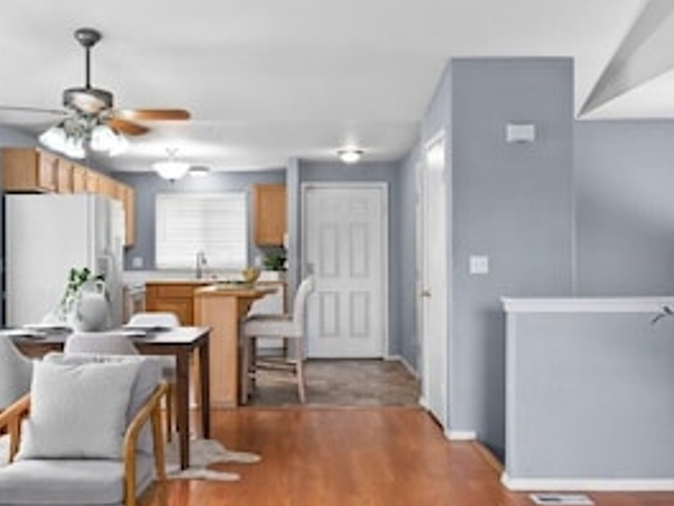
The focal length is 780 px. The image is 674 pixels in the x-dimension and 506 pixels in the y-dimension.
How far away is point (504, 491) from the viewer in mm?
4070

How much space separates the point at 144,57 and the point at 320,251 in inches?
164

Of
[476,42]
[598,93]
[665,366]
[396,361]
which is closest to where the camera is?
[665,366]

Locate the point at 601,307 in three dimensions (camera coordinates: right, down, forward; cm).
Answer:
(134, 28, 410)

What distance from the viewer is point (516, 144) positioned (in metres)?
5.08

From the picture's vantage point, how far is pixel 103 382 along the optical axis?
2976mm

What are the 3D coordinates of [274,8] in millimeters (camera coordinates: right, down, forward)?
(-371, -1413, 4447)

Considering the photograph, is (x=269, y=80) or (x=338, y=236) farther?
(x=338, y=236)

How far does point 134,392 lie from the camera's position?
304 centimetres

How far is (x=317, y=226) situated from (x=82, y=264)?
3.19 meters

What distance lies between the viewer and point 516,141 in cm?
507

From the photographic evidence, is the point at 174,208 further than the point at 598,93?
Yes

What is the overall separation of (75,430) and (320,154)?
226 inches

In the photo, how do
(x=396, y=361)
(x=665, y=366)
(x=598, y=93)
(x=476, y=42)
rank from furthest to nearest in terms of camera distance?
(x=396, y=361) → (x=598, y=93) → (x=476, y=42) → (x=665, y=366)

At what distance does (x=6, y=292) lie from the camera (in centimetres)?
630

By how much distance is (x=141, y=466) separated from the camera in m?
2.98

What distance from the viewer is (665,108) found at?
613 cm

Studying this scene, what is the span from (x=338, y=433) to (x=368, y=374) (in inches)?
98.4

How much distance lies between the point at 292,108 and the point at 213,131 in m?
1.09

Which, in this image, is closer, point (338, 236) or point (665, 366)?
point (665, 366)

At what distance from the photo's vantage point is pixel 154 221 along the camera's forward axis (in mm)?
9521

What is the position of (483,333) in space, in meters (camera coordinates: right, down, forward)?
(0.93, 0.51, 5.09)

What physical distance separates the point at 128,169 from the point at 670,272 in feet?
19.6
